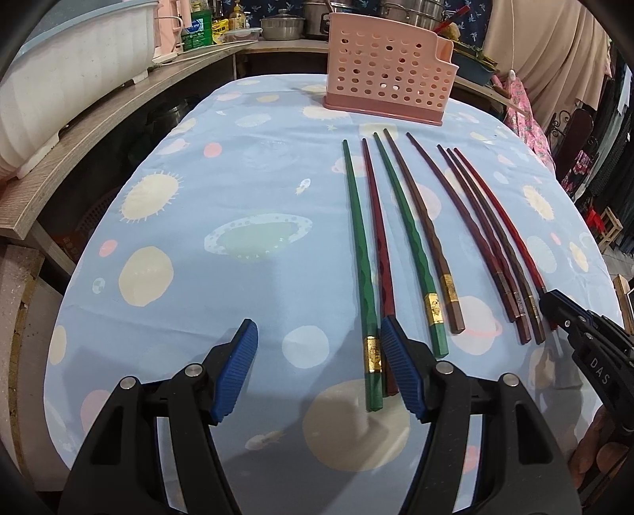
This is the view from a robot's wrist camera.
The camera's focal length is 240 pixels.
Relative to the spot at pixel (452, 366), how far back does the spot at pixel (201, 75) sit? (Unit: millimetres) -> 423 mm.
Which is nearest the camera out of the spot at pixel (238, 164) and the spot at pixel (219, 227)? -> The spot at pixel (219, 227).
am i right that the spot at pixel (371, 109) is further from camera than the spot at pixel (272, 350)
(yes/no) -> Yes.
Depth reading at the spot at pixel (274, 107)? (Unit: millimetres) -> 287 mm.
